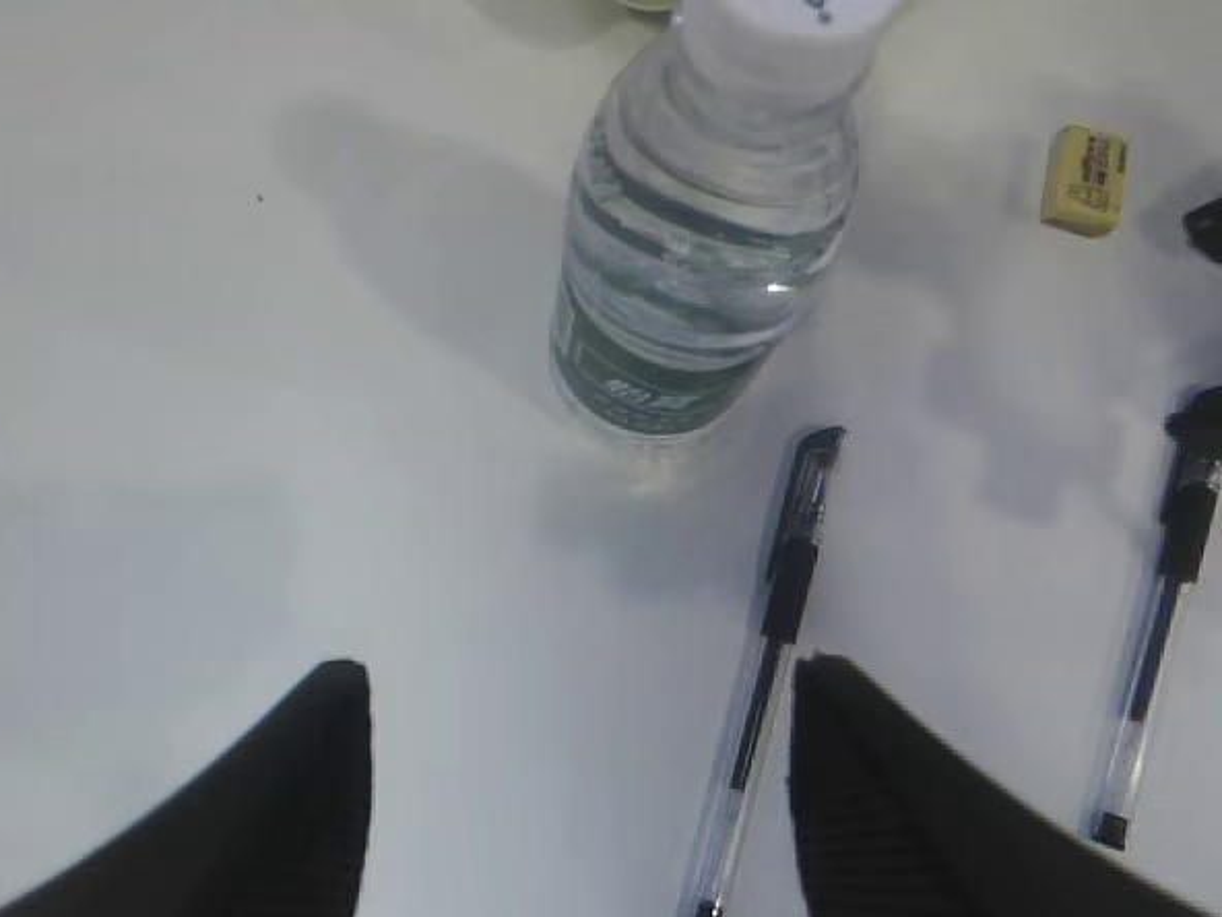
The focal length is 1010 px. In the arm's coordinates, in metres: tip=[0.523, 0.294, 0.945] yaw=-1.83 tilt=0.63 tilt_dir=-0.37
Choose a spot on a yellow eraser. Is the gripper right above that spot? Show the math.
Yellow eraser: pixel (1086, 164)
Where the gripper would land: (518, 732)
Offset right in the image ≈ 0.183 m
Offset up in the image ≈ 0.185 m
Image right, in the arm's axes = (cos(yaw), sin(yaw)) = (cos(-1.83), sin(-1.83)) = (-0.256, -0.967)
Image up, in the arm's axes = (-sin(yaw), cos(yaw)) = (0.967, -0.256)
Move = offset right × image right + offset up × image up = 0.183 × (-0.256, -0.967) + 0.185 × (0.967, -0.256) = (0.132, -0.224) m
Goal = tip + move = (0.523, 0.294) + (0.132, -0.224) = (0.655, 0.070) m
Length of the move = √(0.132² + (-0.224)²) = 0.260 m
Lined up (within 0.02 m)? 0.260 ≥ 0.02, so no
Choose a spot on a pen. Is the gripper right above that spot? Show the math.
Pen: pixel (793, 558)
Where the gripper would land: (518, 732)
Offset right in the image ≈ 0.081 m
Offset up in the image ≈ 0.051 m
Image right, in the arm's axes = (cos(yaw), sin(yaw)) = (cos(-1.83), sin(-1.83)) = (-0.256, -0.967)
Image up, in the arm's axes = (-sin(yaw), cos(yaw)) = (0.967, -0.256)
Move = offset right × image right + offset up × image up = 0.081 × (-0.256, -0.967) + 0.051 × (0.967, -0.256) = (0.029, -0.091) m
Goal = tip + move = (0.523, 0.294) + (0.029, -0.091) = (0.552, 0.203) m
Length of the move = √(0.029² + (-0.091)²) = 0.096 m
Lined up (within 0.02 m)? 0.096 ≥ 0.02, so no
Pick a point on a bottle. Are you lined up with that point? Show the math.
Bottle: pixel (715, 166)
Where the gripper would land: (518, 732)
Offset right in the image ≈ 0.026 m
Offset up in the image ≈ 0.096 m
Image right, in the arm's axes = (cos(yaw), sin(yaw)) = (cos(-1.83), sin(-1.83)) = (-0.256, -0.967)
Image up, in the arm's axes = (-sin(yaw), cos(yaw)) = (0.967, -0.256)
Move = offset right × image right + offset up × image up = 0.026 × (-0.256, -0.967) + 0.096 × (0.967, -0.256) = (0.086, -0.050) m
Goal = tip + move = (0.523, 0.294) + (0.086, -0.050) = (0.609, 0.244) m
Length of the move = √(0.086² + (-0.050)²) = 0.099 m
Lined up (within 0.02 m)? 0.099 ≥ 0.02, so no
